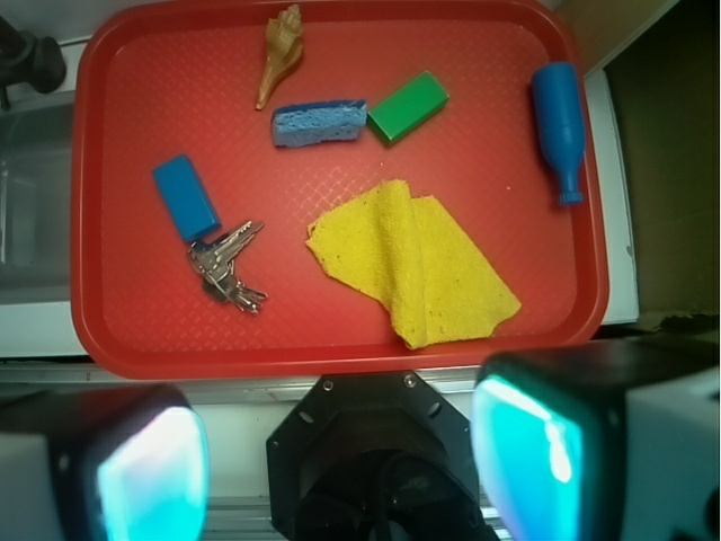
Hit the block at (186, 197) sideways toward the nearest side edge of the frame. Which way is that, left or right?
Left.
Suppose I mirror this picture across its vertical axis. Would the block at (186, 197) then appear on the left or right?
Right.
